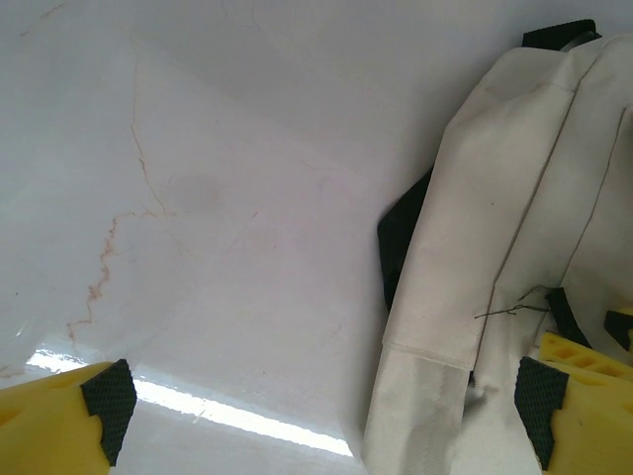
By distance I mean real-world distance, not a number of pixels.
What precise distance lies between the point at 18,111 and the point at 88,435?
0.18 metres

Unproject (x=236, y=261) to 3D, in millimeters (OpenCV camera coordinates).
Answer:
(-47, 15, 226)

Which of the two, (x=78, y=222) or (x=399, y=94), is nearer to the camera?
(x=78, y=222)

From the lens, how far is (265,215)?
228 mm

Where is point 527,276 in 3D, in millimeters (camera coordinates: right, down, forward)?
(119, 23, 219)

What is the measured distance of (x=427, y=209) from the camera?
22.7 cm

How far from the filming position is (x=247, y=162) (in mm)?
222

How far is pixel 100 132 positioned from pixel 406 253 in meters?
0.19

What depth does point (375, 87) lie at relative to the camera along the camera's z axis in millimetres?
240

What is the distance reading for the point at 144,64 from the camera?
0.20 metres

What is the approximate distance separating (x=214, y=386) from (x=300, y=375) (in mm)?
53

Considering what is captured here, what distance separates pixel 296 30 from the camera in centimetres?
22.2

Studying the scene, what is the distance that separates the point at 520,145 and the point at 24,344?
28.4 cm

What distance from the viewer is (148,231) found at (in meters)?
0.21

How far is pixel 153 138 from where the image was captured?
0.20 metres

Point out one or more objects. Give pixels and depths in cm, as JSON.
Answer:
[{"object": "bare counter", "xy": [198, 198], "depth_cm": 21.5}, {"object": "black strap", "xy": [401, 237], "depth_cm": 25.3}, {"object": "backpack", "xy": [494, 228], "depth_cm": 21.9}]

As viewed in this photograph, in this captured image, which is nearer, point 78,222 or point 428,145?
point 78,222
